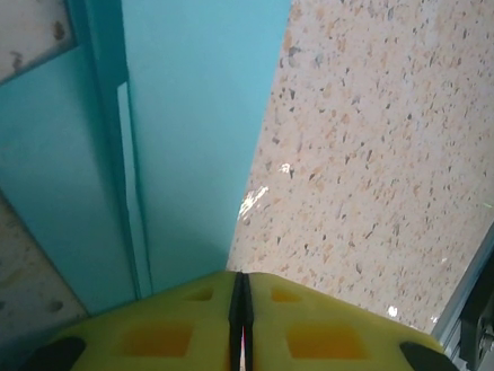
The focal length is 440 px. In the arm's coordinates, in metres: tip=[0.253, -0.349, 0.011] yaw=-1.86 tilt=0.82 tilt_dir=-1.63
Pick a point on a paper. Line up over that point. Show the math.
Paper: pixel (202, 31)
Spot straight below the gripper: (228, 284)
Error right in the picture ~ -0.005 m
Error up in the picture ~ 0.054 m
Picture right, in the arm's axes = (cos(yaw), sin(yaw)) = (cos(-1.86), sin(-1.86)) = (-0.285, -0.958)
Picture up, in the arm's axes = (-sin(yaw), cos(yaw)) = (0.958, -0.285)
Move = error right * picture right + error up * picture up = -0.005 * (-0.285, -0.958) + 0.054 * (0.958, -0.285) = (0.053, -0.011) m
Target = tip + move = (0.253, -0.349) + (0.053, -0.011) = (0.306, -0.360) m
Distance to move = sqrt(0.053**2 + (-0.011)**2) = 0.054 m
Lined up before the move (within 0.02 m)? 0.054 >= 0.02, so no
